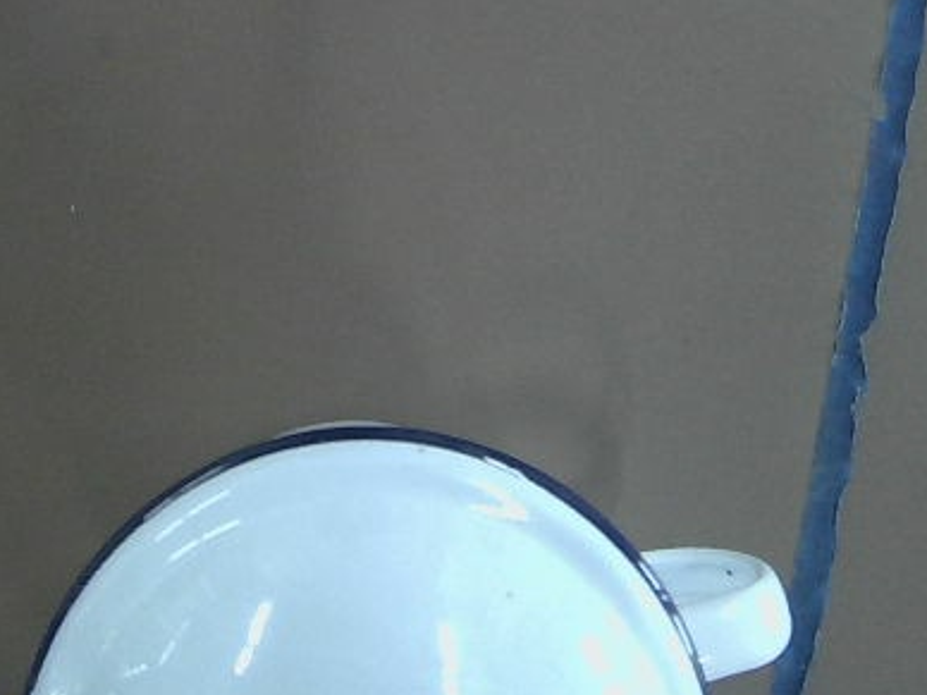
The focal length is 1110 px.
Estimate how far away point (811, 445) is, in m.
0.277
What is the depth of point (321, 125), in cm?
27.9
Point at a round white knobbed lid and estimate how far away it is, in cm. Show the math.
Pixel: (390, 689)
Edge pixels: (48, 640), (689, 640)
Apparent span = 689 - 48 = 641 px
Actual span ~ 10.5 cm
Distance from the camera = focal length * actual span / apparent span = 1110 * 10.5 / 641 = 18.2 cm
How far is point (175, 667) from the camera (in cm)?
17.6
